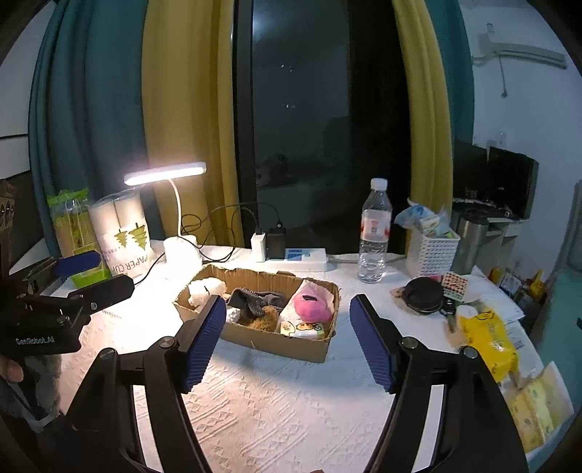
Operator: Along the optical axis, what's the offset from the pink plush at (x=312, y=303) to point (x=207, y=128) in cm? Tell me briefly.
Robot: Point (x=207, y=128) sits 29.5 centimetres further back.
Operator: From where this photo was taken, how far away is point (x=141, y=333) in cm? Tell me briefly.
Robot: Its depth is about 33.0 centimetres.
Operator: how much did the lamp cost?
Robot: Can't tell from the photo
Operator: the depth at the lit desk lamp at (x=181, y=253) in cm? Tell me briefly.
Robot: Depth: 52.2 centimetres.
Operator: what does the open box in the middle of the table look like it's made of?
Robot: Brown cardboard
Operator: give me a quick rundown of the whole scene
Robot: A white table by a tall dark window with yellow and teal curtains, with black robot grippers reaching in from the front and the left. An open box of soft-looking items sits mid-table, with a lit lamp and a clear bottle behind it. The right side is cluttered with packets, a white basket and a round black object.
